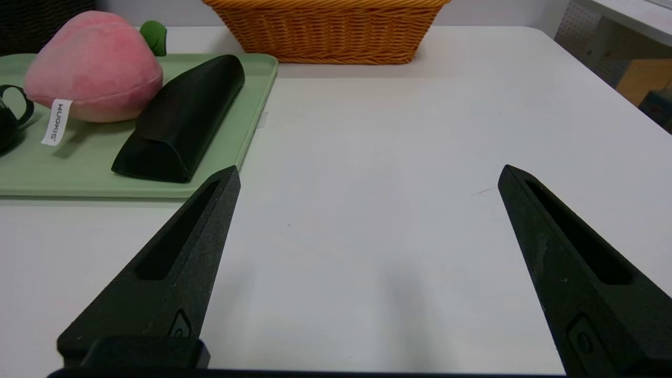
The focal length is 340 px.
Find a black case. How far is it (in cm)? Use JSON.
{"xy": [181, 118], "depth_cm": 27.8}
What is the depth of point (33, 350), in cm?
17.7
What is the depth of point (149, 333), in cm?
6.2
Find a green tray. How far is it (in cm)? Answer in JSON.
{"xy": [221, 158], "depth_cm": 29.6}
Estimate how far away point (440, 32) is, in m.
0.534
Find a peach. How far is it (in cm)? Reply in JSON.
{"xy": [94, 79], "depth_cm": 28.2}
